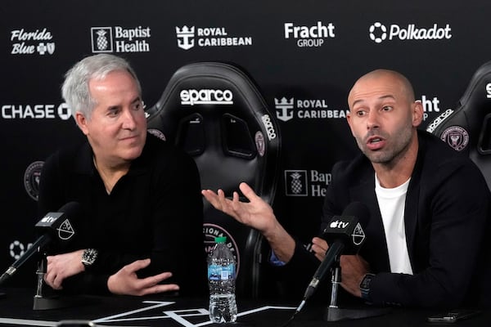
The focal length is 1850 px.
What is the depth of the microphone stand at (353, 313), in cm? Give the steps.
Opposite edges: (326, 309), (388, 309)
True span parallel to the image plane ≈ 16.5 cm
Apparent span = 388 − 326 = 62 px
Depth = focal length × true span ÷ apparent span = 1850 × 16.5 ÷ 62 = 492.3 cm
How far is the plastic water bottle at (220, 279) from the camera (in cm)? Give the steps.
Opposite edges: (220, 236), (223, 322)
True span parallel to the image plane ≈ 25.7 cm
Apparent span = √((223 − 220)² + (322 − 236)²) = 86 px
Depth = focal length × true span ÷ apparent span = 1850 × 25.7 ÷ 86 = 552.8 cm
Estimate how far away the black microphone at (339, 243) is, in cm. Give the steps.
Opposite edges: (363, 204), (297, 312)
True span parallel to the image plane ≈ 32.2 cm
Apparent span = √((363 − 297)² + (312 − 204)²) = 127 px
Depth = focal length × true span ÷ apparent span = 1850 × 32.2 ÷ 127 = 469.1 cm
